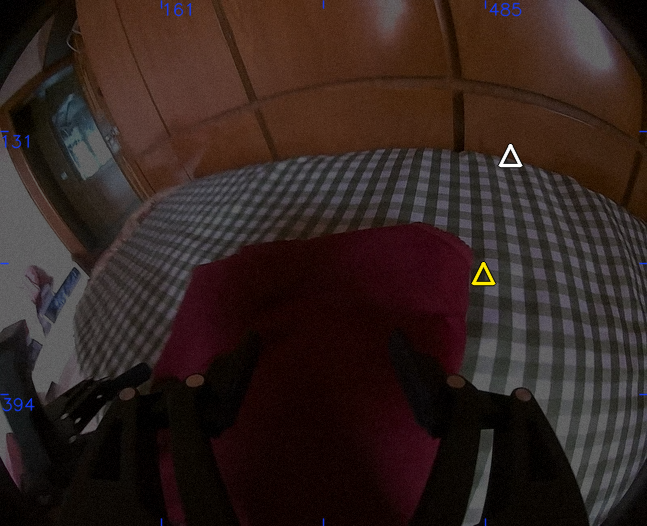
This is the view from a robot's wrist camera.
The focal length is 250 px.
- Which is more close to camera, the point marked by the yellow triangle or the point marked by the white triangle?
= point marked by the yellow triangle
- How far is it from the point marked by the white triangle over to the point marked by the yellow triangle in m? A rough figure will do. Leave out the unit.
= 0.26
